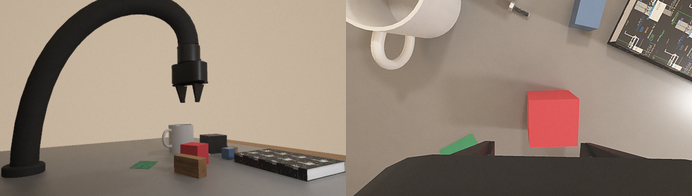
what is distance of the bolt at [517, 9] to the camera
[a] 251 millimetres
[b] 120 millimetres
a
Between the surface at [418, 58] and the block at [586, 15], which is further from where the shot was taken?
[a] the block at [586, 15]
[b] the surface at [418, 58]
b
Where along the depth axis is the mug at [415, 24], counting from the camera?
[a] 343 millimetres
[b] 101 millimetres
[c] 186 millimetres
c
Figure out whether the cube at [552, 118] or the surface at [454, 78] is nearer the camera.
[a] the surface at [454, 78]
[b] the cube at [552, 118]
b
